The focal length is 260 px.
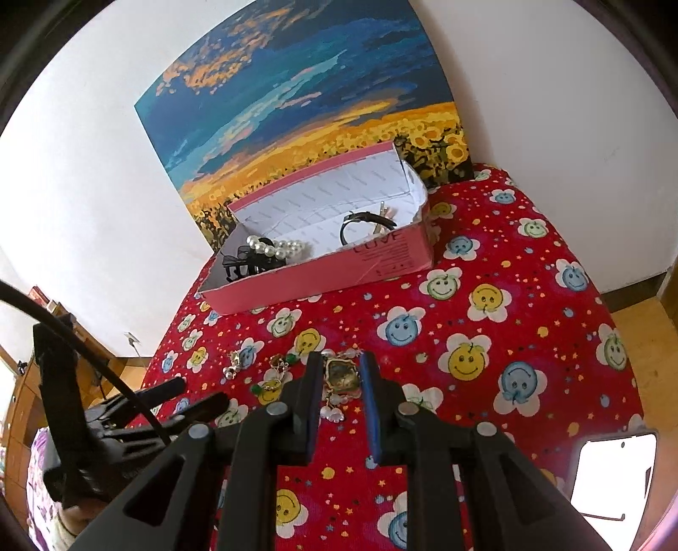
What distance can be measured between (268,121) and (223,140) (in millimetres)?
85

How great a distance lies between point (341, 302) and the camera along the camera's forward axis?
0.249 metres

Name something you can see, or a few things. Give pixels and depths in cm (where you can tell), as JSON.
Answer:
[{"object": "gold pendant", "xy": [341, 375], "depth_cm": 11.7}, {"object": "open pink box", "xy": [339, 271], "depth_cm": 24.2}, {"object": "sunflower painting", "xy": [305, 110], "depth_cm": 29.2}, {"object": "white screen-like slab", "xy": [610, 471]}, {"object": "black pearl hair clip", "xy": [263, 250], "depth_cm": 30.1}, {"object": "black bangle", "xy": [365, 223]}]

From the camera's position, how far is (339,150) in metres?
0.326

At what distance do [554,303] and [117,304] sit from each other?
1374 millimetres

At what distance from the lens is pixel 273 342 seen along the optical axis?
25.1cm

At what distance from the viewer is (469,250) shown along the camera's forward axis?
0.225 meters

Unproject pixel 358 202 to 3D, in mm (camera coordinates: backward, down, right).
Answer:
(-361, -133, 27)

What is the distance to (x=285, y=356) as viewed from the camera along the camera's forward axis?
23.0cm

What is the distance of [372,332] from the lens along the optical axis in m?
0.210

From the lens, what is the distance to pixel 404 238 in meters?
0.210

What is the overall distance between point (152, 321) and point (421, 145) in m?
1.108

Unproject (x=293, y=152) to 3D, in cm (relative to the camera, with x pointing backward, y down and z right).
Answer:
(-33.7, -20.8, -6.9)

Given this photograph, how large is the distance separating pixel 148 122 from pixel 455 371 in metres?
0.592

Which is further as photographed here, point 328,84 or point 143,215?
point 143,215

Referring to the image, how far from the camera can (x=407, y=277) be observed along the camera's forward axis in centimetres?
23.5

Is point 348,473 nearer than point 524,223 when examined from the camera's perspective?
Yes

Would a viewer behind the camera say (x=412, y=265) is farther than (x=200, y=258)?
No
